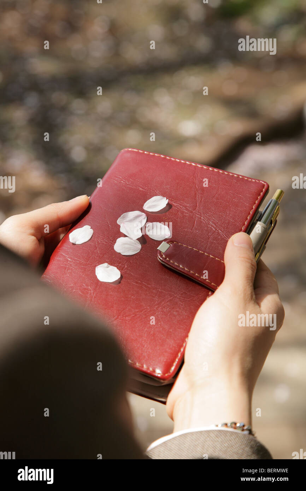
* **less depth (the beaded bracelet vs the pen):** beaded bracelet
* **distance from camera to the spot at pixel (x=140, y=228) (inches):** 19.2
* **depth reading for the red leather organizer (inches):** 18.4
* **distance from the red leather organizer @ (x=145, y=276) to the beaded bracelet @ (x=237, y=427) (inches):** 5.7
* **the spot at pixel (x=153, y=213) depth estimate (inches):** 19.4
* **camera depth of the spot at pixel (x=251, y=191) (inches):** 19.6
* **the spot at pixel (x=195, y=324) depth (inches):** 17.7
